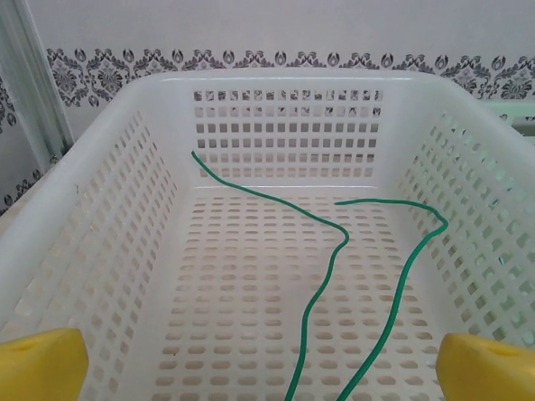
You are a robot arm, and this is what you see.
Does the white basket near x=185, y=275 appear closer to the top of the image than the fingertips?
yes
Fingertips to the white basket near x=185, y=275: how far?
18.3 cm
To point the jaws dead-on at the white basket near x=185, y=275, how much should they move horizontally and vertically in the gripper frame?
left 5.7 cm, down 8.3 cm
